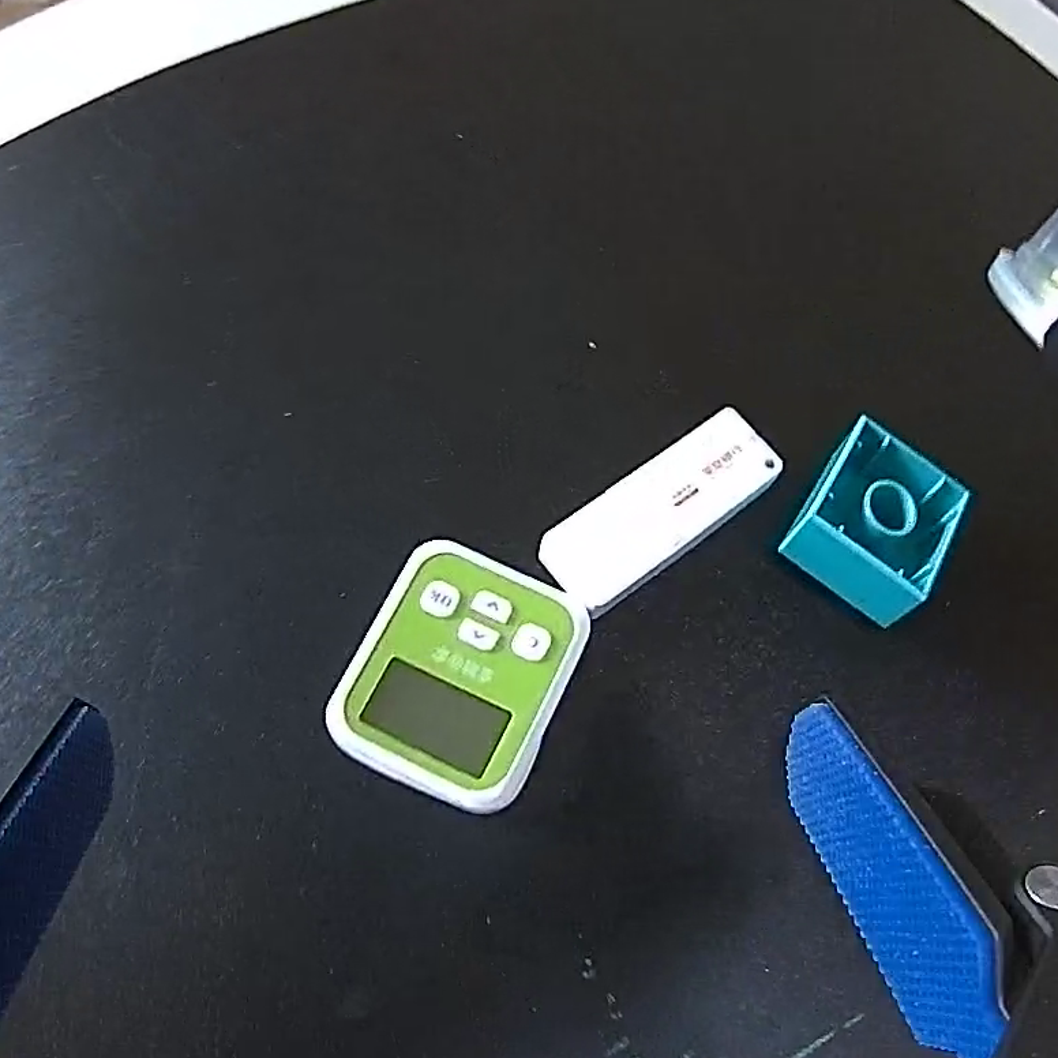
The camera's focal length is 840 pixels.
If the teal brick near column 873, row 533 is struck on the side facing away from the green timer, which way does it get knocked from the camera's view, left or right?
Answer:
left
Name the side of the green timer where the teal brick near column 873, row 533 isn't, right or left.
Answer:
left
